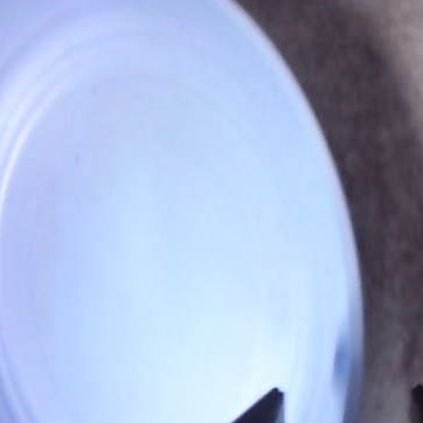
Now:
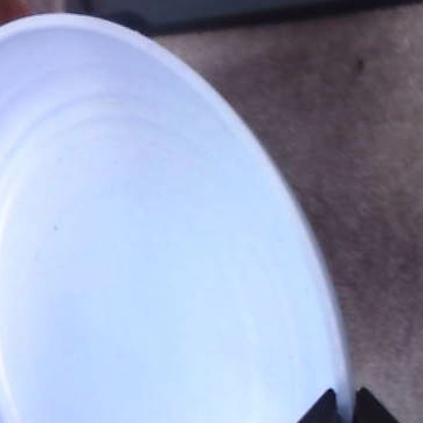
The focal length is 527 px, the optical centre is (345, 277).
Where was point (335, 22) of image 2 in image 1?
out of view
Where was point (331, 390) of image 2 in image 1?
on the gripper
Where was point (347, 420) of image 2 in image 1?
on the gripper
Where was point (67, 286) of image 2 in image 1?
out of view
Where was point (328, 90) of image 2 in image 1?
out of view
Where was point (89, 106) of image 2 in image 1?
out of view
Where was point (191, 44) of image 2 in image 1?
out of view
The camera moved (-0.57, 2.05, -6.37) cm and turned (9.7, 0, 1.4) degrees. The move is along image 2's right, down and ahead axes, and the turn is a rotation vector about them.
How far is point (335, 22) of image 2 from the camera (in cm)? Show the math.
Match in image 1: out of view, so can't triangulate
Estimated depth ≈ 21.5 cm
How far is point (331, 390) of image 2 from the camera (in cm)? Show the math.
Match in image 1: it moves with the camera, so can't triangulate
Estimated depth ≈ 12.3 cm
